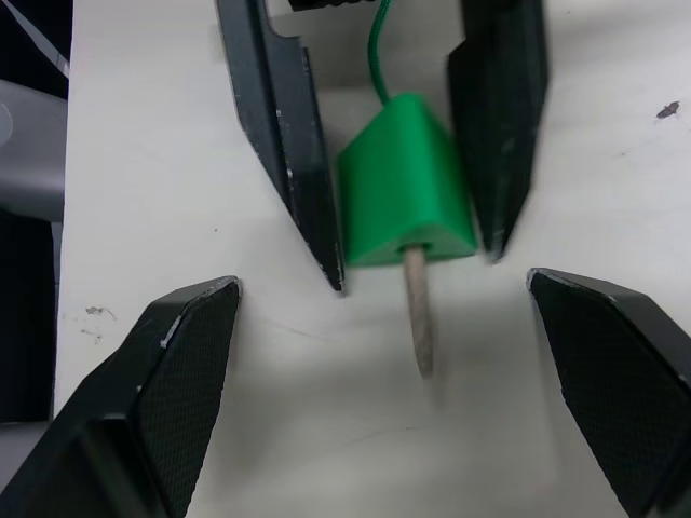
The distance from the camera to the point at (236,472) comes out to 9.3 cm.
The actual distance between the point at (352,288) and the point at (449,288) is close to 2.3 cm.
The point at (194,186) appears at a camera distance of 11.0 cm.
A straight line from the point at (256,336) to the point at (194,186) would be 4.2 cm long.
The point at (456,377) is at a depth of 9.6 cm.
